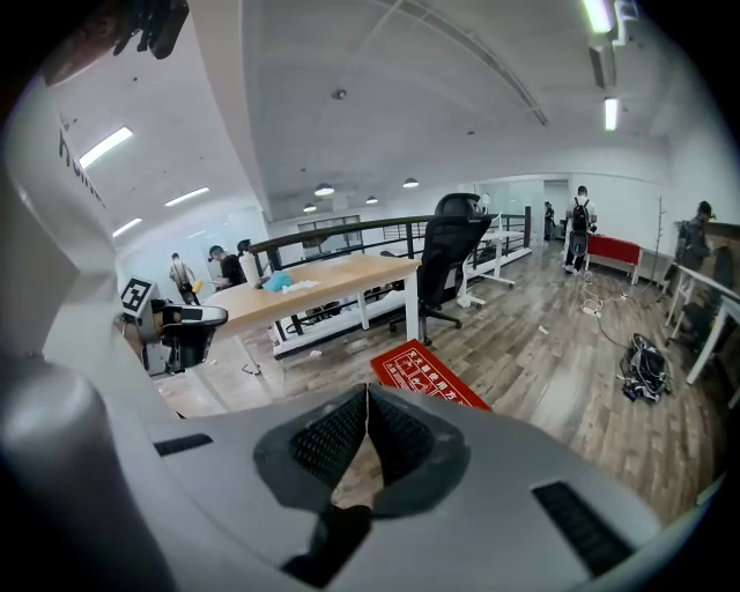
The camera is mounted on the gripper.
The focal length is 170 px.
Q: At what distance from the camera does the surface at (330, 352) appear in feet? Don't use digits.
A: five feet
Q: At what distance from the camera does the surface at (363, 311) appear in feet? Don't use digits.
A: six feet
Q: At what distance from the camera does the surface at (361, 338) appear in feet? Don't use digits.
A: five feet
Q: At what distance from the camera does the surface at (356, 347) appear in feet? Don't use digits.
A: five feet
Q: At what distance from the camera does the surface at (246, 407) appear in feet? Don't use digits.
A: three feet
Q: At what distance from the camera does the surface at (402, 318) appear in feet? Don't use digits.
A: five feet
